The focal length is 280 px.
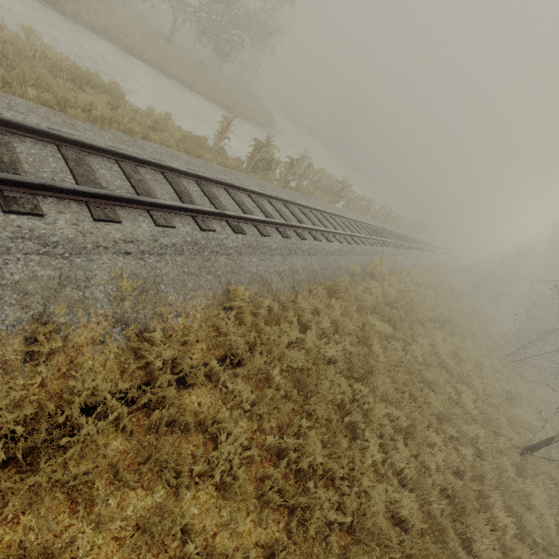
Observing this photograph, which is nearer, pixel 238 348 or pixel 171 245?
pixel 238 348

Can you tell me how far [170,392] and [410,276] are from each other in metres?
15.5

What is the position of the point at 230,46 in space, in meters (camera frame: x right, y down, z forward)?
(-3.76, -17.74, 21.30)

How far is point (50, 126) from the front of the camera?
5.23 m

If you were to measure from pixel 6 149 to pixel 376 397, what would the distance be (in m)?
7.61

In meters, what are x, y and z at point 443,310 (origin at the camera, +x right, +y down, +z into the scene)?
(9.53, 1.80, 16.27)

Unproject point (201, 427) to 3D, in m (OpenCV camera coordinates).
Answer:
(-1.04, 1.96, 3.71)

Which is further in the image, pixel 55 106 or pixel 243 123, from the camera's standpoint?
pixel 243 123

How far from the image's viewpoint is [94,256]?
3984 mm

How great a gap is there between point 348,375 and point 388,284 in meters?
7.21

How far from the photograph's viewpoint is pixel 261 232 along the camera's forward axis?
24.4 ft

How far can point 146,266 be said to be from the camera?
4.43 metres

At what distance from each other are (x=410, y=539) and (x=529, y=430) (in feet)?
30.5

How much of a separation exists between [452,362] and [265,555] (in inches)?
372

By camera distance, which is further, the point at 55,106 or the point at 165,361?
the point at 55,106

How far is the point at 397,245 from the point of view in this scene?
19.6 meters

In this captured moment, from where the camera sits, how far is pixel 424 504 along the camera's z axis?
4.79 metres

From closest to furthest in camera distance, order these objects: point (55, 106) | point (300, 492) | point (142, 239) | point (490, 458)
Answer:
point (300, 492), point (142, 239), point (55, 106), point (490, 458)

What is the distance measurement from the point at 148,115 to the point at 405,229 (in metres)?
31.2

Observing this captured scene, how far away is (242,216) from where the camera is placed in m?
7.00

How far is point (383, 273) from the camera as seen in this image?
1198 cm

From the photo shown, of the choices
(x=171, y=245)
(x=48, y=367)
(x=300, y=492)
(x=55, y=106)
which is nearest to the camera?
(x=48, y=367)
